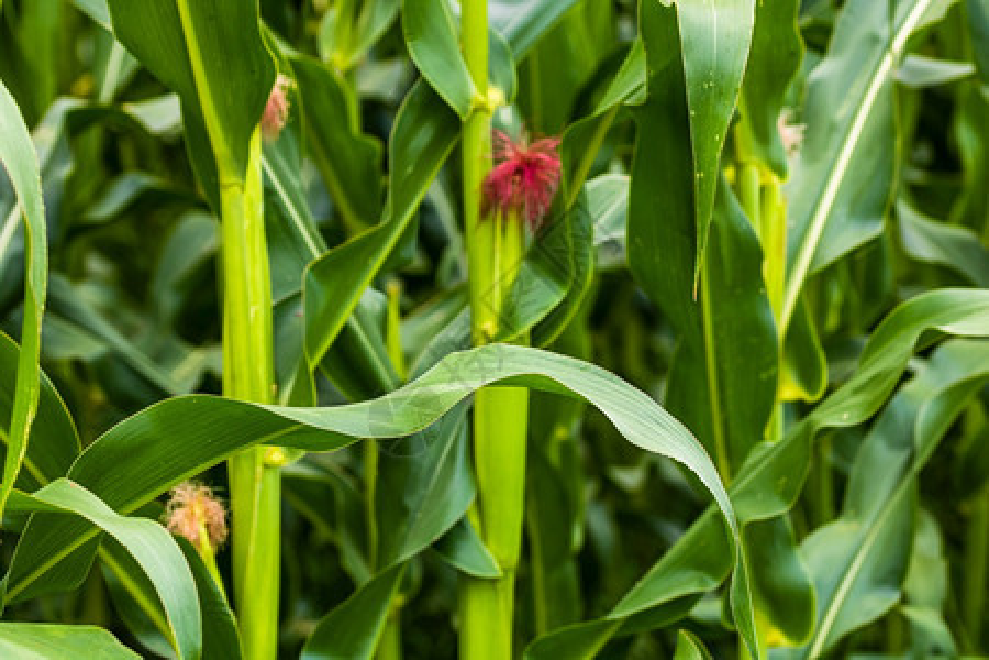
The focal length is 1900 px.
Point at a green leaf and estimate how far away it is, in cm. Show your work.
Location: (724, 342)
Edges: (721, 188), (728, 474)
Size in pixels = √((728 - 721)² + (474 - 188)²) = 286 px
True size ≈ 23.0 cm
Distance = focal length × true size / size in pixels = 1900 × 23.0 / 286 = 152.8 cm
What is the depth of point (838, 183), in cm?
162.0
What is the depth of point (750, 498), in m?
1.47
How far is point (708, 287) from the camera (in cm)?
152.2
